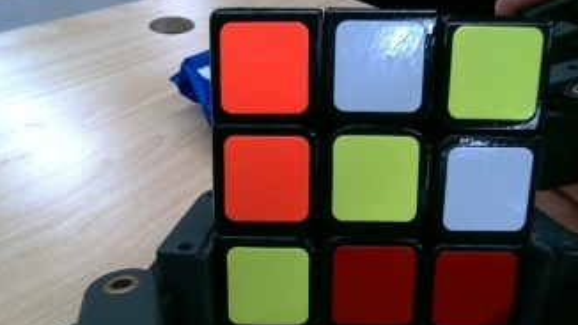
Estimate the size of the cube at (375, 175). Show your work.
True span ≈ 1.6 cm
Edges: (375, 135), (375, 221)
Span in pixels = 221 − 135 = 86 px
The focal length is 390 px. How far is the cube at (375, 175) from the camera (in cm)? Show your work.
Depth = focal length × true span / span in pixels = 390 × 1.6 / 86 = 7.3 cm
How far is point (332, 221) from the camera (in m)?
0.073
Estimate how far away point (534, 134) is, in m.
0.069
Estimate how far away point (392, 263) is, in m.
0.073
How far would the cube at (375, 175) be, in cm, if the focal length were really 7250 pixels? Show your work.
Depth = focal length × true span / span in pixels = 7250 × 1.6 / 86 = 134.9 cm
